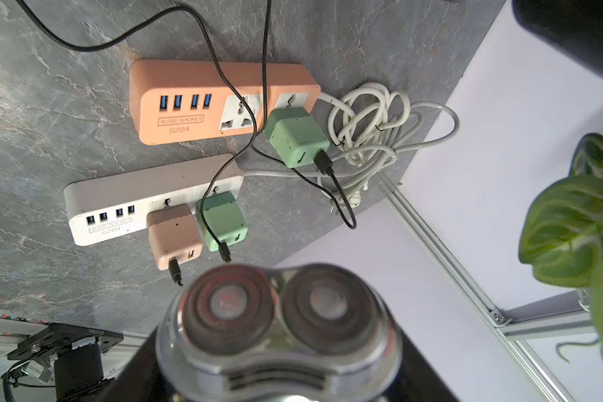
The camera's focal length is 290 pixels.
For the pink charger @ [173, 237], the width is 4 cm.
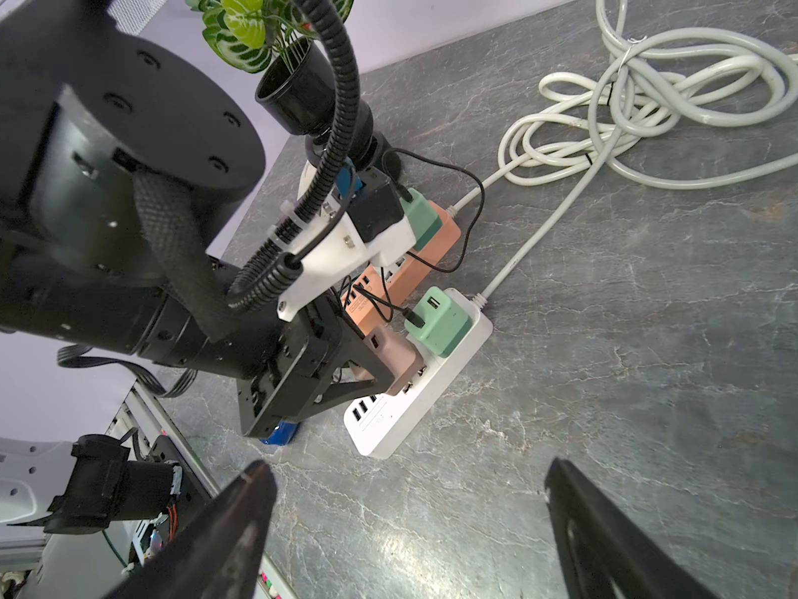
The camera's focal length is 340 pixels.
For the green adapter @ [441, 321], the width is 5 cm.
